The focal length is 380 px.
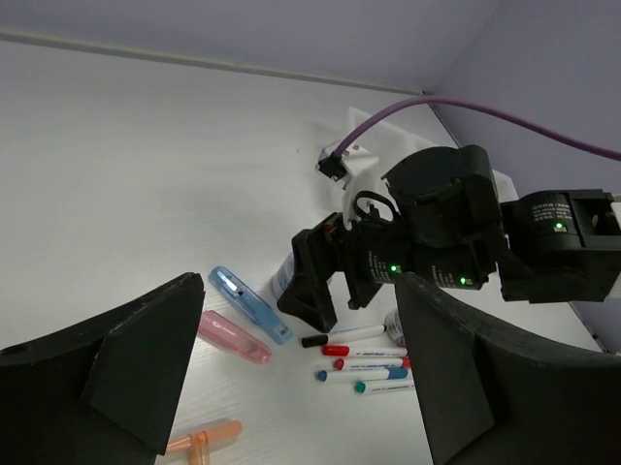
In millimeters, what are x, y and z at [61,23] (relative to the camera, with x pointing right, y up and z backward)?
(-371, 316, -553)

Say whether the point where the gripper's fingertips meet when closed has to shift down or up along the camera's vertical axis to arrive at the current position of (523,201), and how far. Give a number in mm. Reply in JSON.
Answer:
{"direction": "up", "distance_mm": 45}

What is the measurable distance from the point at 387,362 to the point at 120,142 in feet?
1.45

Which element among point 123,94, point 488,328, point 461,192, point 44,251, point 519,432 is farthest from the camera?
point 123,94

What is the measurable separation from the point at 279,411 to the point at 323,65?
68.9cm

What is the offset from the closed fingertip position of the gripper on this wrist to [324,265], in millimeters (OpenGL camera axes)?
(16, -9, -193)

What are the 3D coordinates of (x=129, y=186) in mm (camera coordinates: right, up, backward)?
(-224, 63, -461)

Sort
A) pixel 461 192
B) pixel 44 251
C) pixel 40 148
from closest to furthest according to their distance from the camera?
pixel 461 192
pixel 44 251
pixel 40 148

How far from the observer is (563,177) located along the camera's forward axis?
0.76 meters

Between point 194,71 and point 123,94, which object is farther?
point 194,71

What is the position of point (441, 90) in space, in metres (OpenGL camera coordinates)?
(0.331, 0.383, -0.979)

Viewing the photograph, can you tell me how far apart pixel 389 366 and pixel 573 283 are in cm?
26.5

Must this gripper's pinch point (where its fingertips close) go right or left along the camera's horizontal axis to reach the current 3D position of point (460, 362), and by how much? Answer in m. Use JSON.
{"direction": "right", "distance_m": 0.039}

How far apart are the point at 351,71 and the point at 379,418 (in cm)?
71.5

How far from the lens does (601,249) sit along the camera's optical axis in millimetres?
246

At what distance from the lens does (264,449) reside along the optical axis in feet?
1.20

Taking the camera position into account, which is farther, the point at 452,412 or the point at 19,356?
the point at 452,412

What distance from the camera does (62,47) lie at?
0.56m

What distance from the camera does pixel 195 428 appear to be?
1.153 ft

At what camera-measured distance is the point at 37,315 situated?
0.35 meters

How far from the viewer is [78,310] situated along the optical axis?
0.36 m

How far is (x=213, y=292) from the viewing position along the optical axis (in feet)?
1.42

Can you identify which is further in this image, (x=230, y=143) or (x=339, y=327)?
(x=230, y=143)

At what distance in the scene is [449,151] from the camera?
26.9cm

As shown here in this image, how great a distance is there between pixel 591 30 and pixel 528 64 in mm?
115

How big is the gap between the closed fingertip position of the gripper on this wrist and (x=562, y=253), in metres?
0.20
